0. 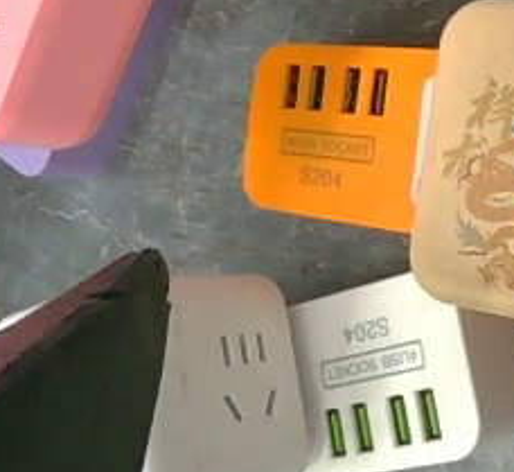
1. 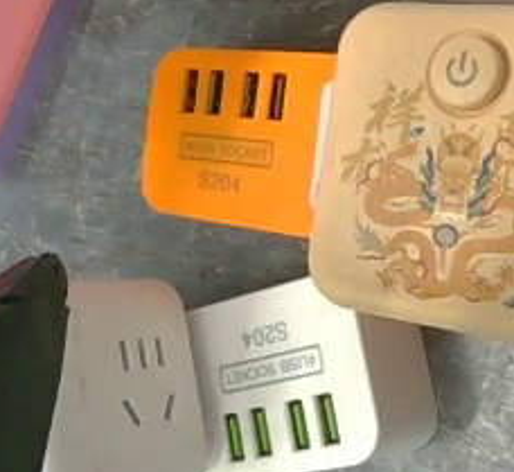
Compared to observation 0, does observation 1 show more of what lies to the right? yes
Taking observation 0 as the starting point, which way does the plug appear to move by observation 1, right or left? left
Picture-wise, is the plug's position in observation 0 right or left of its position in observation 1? right
